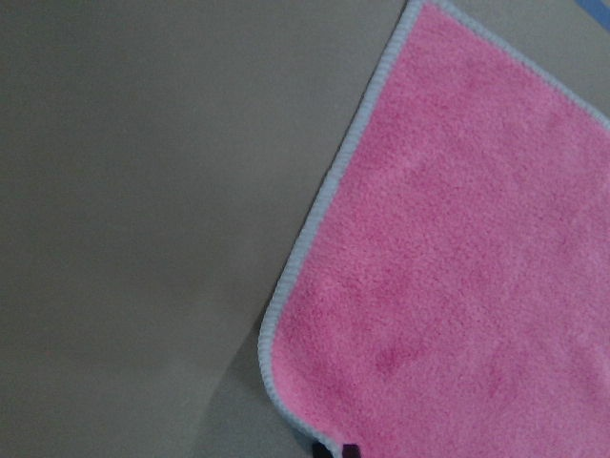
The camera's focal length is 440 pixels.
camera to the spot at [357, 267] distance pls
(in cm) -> ~19.0 cm.
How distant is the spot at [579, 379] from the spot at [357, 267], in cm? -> ~14.6 cm.
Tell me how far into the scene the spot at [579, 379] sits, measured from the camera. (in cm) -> ~23.5 cm.
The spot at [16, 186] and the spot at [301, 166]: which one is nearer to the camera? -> The spot at [16, 186].
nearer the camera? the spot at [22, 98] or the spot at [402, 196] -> The spot at [22, 98].
